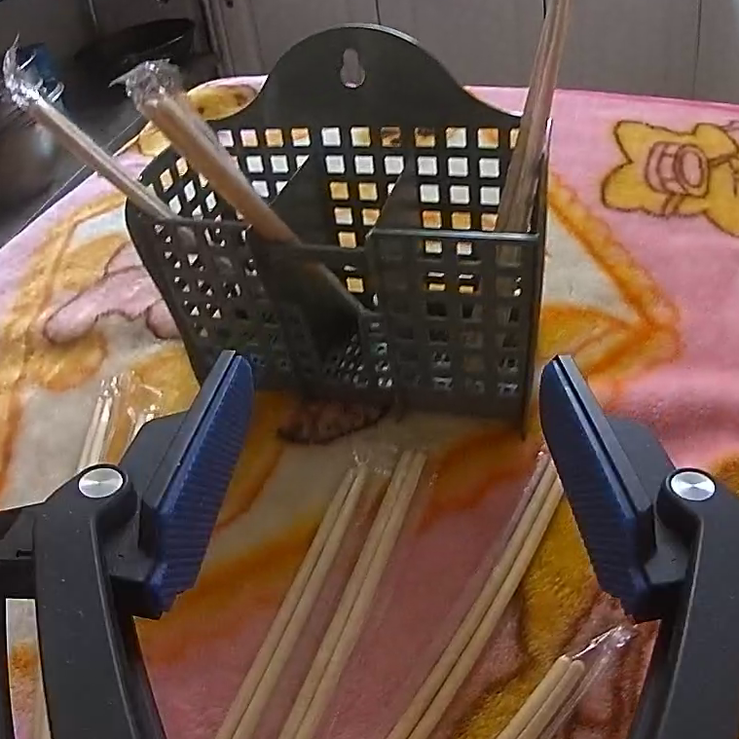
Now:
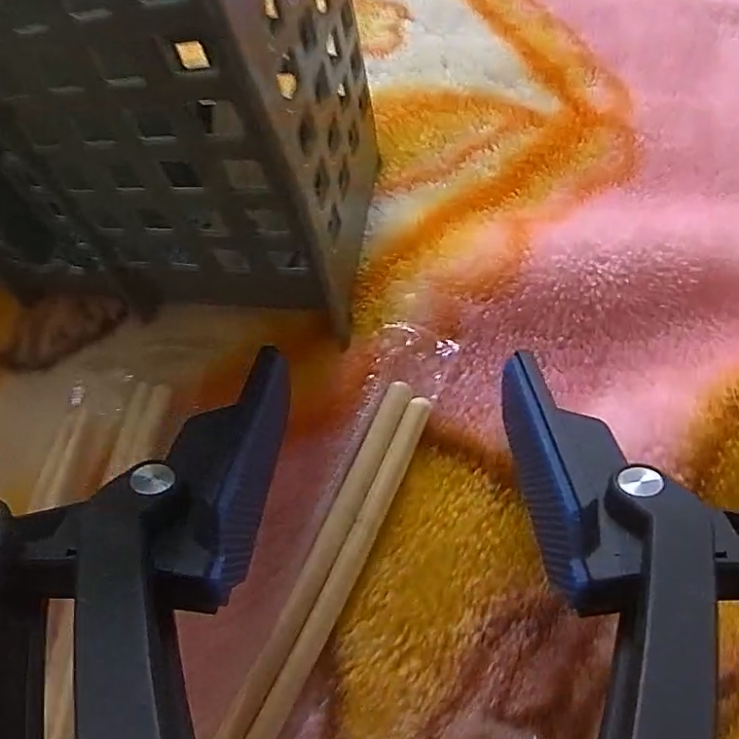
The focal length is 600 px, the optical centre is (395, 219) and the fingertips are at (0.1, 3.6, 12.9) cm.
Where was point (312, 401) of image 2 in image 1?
[507, 465]
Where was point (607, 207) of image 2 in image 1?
[662, 375]
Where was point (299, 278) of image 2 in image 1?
[510, 399]
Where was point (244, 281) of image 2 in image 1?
[474, 399]
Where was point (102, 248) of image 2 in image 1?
[394, 373]
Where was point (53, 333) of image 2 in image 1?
[328, 422]
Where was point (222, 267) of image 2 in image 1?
[466, 390]
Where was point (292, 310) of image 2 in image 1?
[493, 418]
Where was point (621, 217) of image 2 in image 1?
[670, 380]
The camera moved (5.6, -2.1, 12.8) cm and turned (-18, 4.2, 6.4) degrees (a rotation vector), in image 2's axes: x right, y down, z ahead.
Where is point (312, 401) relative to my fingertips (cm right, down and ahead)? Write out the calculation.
Same point in image 1: (507, 465)
Lens distortion: too large to triangulate
Estimated depth ≈ 13.5 cm
Right of the camera ≈ -2.0 cm
Down from the camera ≈ 4.3 cm
Offset = (right, down, depth) − fingertips = (-2.0, 4.3, 13.5) − (0.1, 3.6, 12.9) = (-2.1, 0.7, 0.6) cm
Would the fingertips close on that exact spot? maybe
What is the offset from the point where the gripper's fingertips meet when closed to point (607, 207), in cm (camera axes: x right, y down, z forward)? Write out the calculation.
Same point in image 1: (662, 375)
Lens distortion: too large to triangulate
Estimated depth ≈ 15.5 cm
Right of the camera ≈ 5.7 cm
Down from the camera ≈ -0.3 cm
Offset = (right, down, depth) − fingertips = (5.7, -0.3, 15.5) − (0.1, 3.6, 12.9) = (5.6, -3.9, 2.6) cm
Would the fingertips close on that exact spot? no
